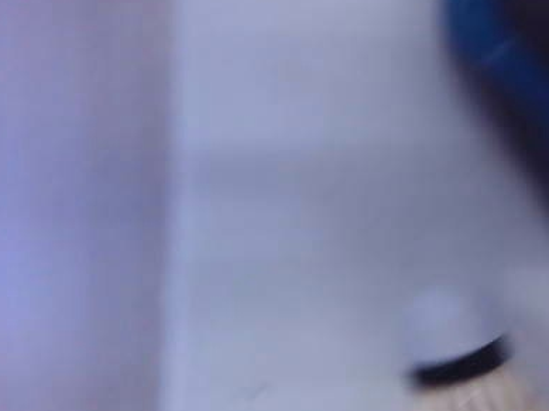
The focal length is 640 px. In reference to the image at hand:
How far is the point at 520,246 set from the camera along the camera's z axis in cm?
19.1

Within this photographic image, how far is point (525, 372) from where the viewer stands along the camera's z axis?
0.195 metres

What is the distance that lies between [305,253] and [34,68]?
0.112 meters

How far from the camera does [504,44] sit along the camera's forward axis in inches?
6.07

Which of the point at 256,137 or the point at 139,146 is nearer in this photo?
the point at 256,137

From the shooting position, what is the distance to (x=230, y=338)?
177 millimetres

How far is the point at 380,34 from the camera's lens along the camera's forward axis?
6.96 inches

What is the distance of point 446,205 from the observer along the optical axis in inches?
7.29

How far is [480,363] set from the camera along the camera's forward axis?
0.162 metres

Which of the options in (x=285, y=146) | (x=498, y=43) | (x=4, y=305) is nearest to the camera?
(x=498, y=43)

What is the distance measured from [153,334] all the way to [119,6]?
114mm

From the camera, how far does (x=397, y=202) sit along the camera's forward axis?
18.2 cm

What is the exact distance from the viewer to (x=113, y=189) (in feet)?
0.734

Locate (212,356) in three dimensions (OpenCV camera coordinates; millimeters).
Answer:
(-17, 42, 177)

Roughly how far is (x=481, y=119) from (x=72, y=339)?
6.08 inches

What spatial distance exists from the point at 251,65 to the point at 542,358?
12.5 centimetres

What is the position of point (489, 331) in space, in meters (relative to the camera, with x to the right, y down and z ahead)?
(0.065, 0.038, 0.192)

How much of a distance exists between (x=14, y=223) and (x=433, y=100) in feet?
0.467

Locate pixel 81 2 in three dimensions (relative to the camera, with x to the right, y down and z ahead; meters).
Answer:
(-0.064, -0.067, 0.217)

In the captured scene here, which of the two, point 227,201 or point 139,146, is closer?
point 227,201

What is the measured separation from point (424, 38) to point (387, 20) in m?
0.012

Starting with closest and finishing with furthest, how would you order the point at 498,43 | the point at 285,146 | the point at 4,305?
the point at 498,43 → the point at 285,146 → the point at 4,305

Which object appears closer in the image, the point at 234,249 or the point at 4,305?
the point at 234,249
